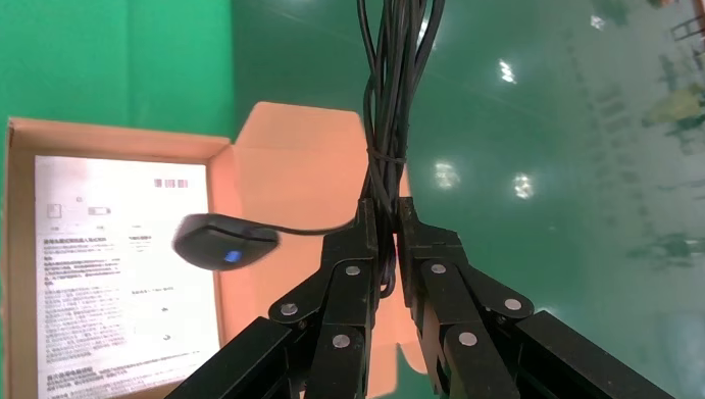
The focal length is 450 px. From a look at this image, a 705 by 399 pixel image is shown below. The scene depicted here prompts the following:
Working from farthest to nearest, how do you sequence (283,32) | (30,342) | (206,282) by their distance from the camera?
1. (283,32)
2. (206,282)
3. (30,342)

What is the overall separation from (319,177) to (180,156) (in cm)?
15.2

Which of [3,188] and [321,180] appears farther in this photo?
[321,180]

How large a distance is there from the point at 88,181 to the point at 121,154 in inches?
1.56

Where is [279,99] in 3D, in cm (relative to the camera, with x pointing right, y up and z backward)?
(-9.5, 13.0, -58.4)

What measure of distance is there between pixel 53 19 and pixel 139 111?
11.0 cm

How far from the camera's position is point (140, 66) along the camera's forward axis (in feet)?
1.556

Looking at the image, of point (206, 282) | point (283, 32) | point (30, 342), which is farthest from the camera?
point (283, 32)

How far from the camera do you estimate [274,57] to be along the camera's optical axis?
0.600 metres

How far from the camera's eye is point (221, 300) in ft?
1.512

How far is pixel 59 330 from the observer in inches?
14.57

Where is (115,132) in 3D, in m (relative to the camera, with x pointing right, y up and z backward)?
(-0.215, 0.061, -0.406)

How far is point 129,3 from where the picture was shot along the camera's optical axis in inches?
19.00

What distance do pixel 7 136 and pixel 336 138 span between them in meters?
0.318

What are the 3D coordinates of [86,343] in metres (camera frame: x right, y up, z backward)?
(-0.229, -0.124, -0.380)

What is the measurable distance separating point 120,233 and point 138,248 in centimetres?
2.1

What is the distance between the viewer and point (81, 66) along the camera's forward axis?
1.428 feet

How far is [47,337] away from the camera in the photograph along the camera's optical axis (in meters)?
0.364

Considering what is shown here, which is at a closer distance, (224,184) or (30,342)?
(30,342)

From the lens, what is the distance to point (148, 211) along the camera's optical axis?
44.1 centimetres

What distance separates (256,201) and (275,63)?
0.230 meters

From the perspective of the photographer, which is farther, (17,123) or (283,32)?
(283,32)

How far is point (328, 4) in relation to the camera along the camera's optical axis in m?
0.695
